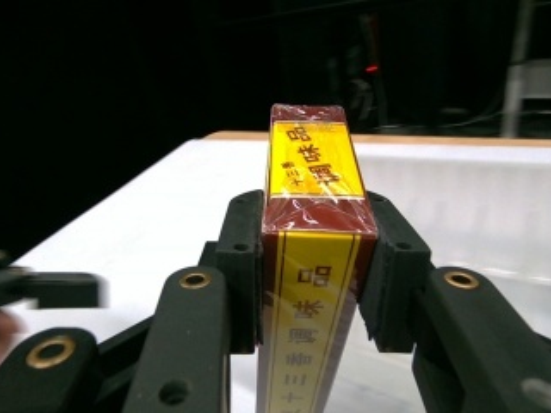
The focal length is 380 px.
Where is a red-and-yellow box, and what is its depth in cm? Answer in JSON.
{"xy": [317, 229], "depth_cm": 7.7}
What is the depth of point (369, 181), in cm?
29.6
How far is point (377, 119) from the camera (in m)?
2.06
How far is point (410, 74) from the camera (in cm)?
174.4
